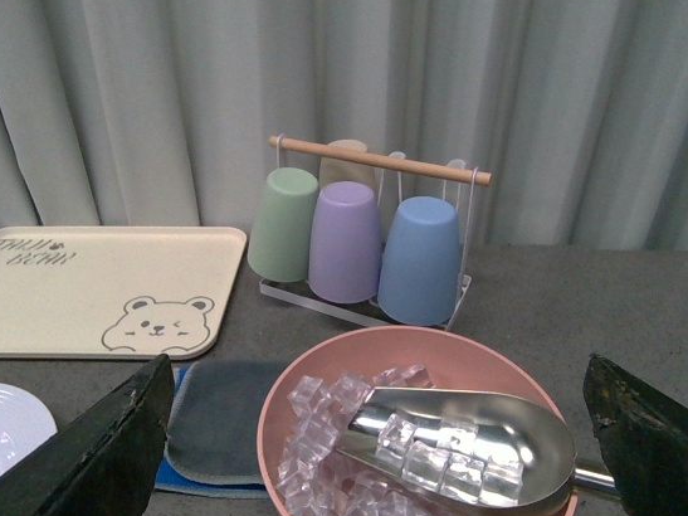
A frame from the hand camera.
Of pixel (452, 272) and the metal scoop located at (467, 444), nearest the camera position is the metal scoop located at (467, 444).
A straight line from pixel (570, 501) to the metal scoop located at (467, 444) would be 63 millimetres long.
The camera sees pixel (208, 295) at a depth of 606 millimetres.
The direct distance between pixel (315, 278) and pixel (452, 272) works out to 141 millimetres.
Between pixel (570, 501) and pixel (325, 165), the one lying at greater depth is pixel (325, 165).
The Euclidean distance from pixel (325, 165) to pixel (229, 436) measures 314 millimetres.
